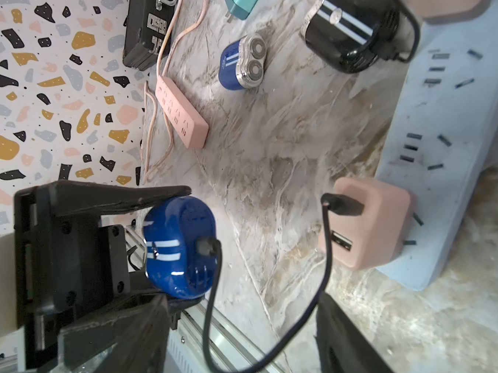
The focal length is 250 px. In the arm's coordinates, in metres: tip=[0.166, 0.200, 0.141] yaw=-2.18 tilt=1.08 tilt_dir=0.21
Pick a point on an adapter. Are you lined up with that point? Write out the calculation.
Adapter: at (368, 221)
Going straight down, the gripper lands at: (375, 273)
Error right in the picture: about 0.023 m (measured parallel to the ground, though from here the point appears left of the landing spot)
Error up in the picture: about 0.030 m
Picture right, in the arm's axes = (cos(yaw), sin(yaw)) = (cos(-2.18), sin(-2.18)) = (-0.572, -0.820)
Picture up, in the arm's axes = (-sin(yaw), cos(yaw)) = (0.820, -0.572)
Move = error right * picture right + error up * picture up = 0.023 * (-0.572, -0.820) + 0.030 * (0.820, -0.572) = (0.011, -0.036) m
Goal = tip + move = (0.166, 0.200) + (0.011, -0.036) = (0.177, 0.164) m
Distance to move = sqrt(0.011^2 + (-0.036)^2) = 0.038 m
Lined up (within 0.02 m)? 0.038 >= 0.02, so no
